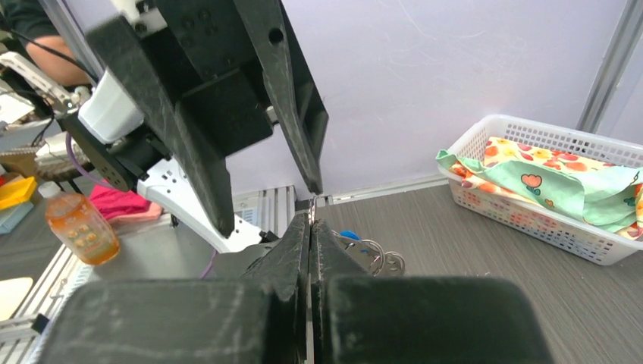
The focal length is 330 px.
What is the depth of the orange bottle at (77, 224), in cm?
68.0
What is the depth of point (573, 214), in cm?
49.8
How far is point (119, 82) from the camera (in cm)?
16.2
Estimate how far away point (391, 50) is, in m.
0.645
